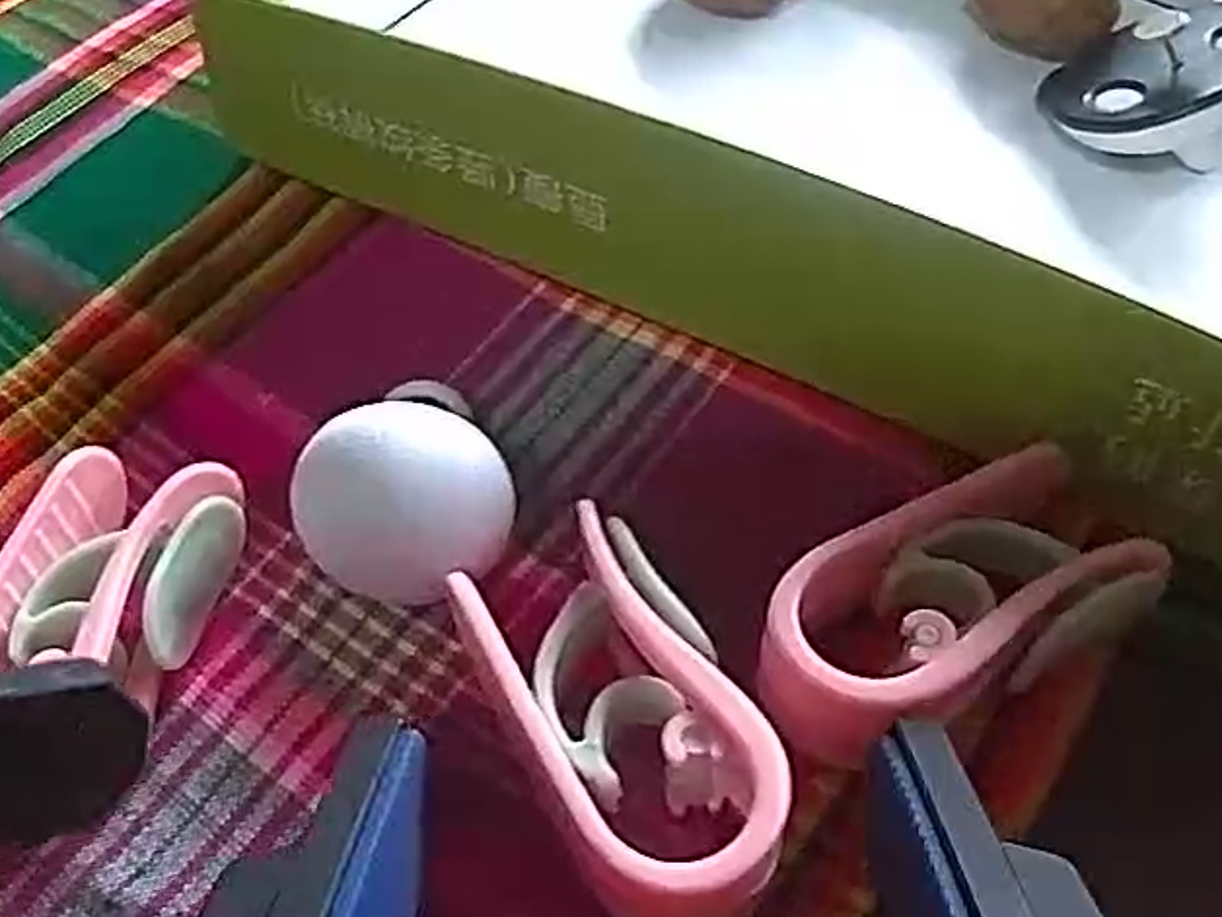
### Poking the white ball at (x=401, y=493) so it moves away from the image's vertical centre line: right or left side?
Right.

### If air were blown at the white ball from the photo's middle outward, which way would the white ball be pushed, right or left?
Left.

